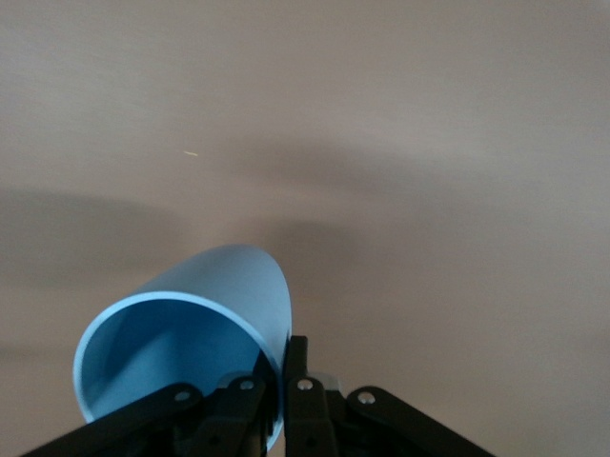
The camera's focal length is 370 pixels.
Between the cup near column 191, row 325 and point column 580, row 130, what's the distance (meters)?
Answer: 0.430 meters
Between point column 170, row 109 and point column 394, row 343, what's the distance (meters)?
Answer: 0.321 meters
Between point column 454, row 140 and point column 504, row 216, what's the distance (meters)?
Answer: 0.108 meters
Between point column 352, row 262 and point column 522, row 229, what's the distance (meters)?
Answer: 0.201 meters
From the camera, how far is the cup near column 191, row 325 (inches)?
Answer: 7.8 inches
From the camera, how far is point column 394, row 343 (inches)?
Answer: 16.0 inches
